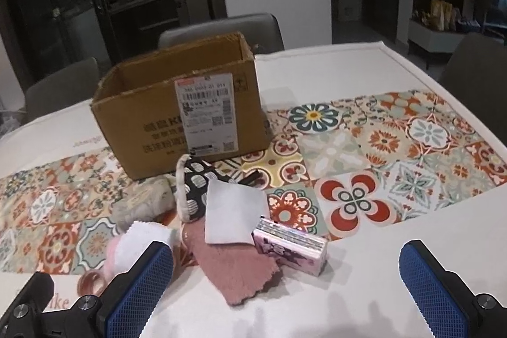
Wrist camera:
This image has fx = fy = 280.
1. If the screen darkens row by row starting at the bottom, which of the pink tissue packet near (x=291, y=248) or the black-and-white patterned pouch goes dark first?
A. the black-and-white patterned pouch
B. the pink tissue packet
B.
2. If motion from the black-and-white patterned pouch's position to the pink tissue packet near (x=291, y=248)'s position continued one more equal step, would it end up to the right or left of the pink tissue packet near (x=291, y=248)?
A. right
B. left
A.
